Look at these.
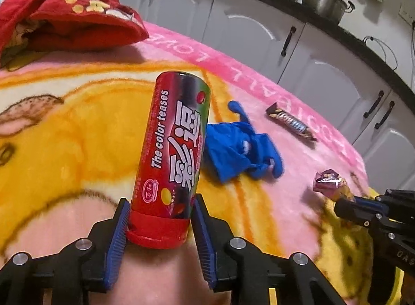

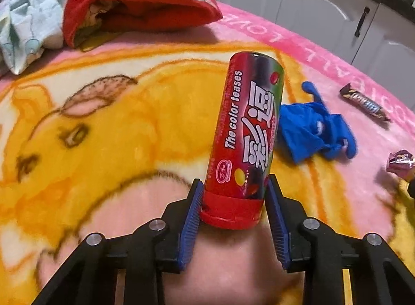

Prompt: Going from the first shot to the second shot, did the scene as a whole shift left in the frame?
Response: No.

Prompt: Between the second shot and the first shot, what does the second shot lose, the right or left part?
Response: Right.

